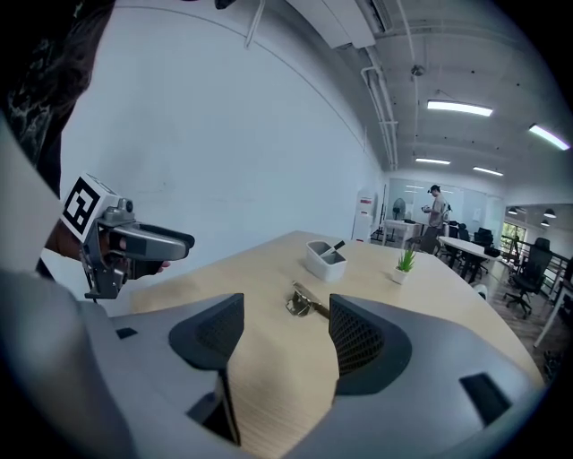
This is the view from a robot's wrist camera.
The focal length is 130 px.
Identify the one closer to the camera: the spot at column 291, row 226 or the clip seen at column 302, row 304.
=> The closer one is the clip seen at column 302, row 304.
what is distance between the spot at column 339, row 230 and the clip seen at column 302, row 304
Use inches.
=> About 71.7 in.
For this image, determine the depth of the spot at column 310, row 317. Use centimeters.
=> Looks like 25.3 cm.
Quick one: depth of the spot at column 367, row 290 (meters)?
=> Close to 0.344 m.
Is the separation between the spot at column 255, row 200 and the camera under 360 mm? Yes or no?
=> No.
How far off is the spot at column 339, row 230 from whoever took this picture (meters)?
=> 1.920 m.
